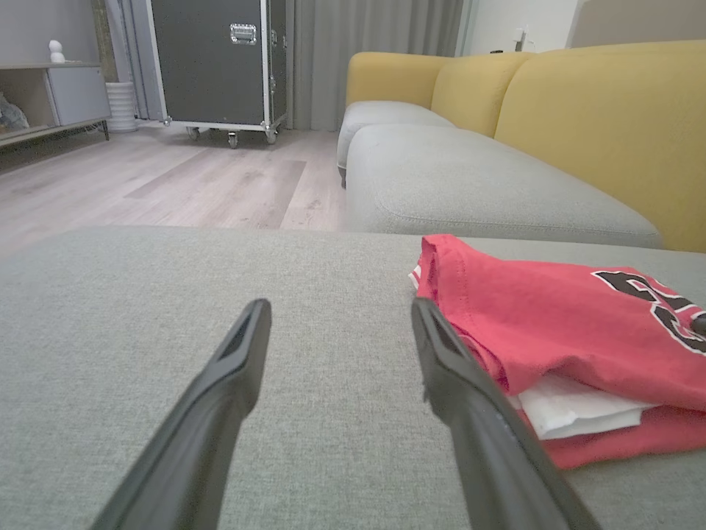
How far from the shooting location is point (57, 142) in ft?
7.725

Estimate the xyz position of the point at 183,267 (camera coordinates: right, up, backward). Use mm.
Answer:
(-154, -2, -321)

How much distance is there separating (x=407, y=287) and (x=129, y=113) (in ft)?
10.636

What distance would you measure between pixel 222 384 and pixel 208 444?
0.042ft

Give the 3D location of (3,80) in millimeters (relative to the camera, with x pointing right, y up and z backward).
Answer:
(-1962, 1042, -1886)

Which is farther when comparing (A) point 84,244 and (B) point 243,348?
(A) point 84,244

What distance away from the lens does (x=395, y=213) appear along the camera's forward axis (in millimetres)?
635

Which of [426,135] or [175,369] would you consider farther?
[426,135]

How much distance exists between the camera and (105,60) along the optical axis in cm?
263.9

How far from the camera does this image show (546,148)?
1.168 metres

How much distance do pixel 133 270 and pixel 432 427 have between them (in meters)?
0.282

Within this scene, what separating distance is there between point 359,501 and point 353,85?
2841mm

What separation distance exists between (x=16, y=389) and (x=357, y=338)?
0.676 ft

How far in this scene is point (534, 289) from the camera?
232 millimetres

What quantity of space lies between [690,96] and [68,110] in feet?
9.197

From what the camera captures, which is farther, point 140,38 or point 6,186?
point 140,38

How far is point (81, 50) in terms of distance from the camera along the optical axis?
8.418 ft

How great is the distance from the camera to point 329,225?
56.36 inches

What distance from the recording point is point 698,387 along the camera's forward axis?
198 millimetres

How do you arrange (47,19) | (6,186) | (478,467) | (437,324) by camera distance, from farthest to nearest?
(47,19) > (6,186) > (437,324) > (478,467)

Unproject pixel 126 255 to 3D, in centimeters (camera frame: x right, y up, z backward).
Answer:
(-22.3, 0.9, -34.2)

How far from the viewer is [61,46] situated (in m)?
2.368

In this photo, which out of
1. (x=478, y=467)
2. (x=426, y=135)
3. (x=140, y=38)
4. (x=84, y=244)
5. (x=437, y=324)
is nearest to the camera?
(x=478, y=467)
